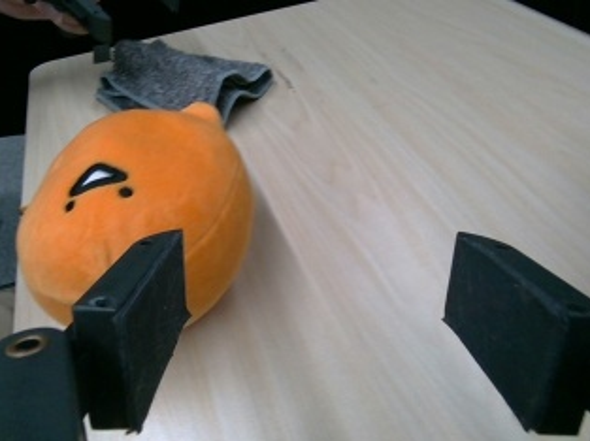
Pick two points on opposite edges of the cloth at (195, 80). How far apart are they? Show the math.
True span ≈ 16.0 cm
Edge pixels: (108, 72), (266, 88)
Span in the image = √((266 − 108)² + (88 − 72)²) = 159 px
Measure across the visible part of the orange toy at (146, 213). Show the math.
True span ≈ 11.1 cm
Edge pixels: (23, 215), (251, 212)
Span in the image = √((251 − 23)² + (215 − 212)²) = 228 px
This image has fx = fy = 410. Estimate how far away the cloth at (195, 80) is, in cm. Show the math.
Depth = focal length × true span ÷ span in the image = 410 × 16.0 ÷ 159 = 41.3 cm
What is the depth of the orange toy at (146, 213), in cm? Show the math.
Depth = focal length × true span ÷ span in the image = 410 × 11.1 ÷ 228 = 20.0 cm
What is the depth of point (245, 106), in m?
0.405
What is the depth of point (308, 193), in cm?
31.7
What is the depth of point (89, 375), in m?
0.068
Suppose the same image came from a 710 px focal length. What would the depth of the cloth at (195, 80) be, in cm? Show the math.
Depth = focal length × true span ÷ span in the image = 710 × 16.0 ÷ 159 = 71.4 cm
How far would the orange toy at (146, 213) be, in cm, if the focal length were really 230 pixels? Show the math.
Depth = focal length × true span ÷ span in the image = 230 × 11.1 ÷ 228 = 11.2 cm
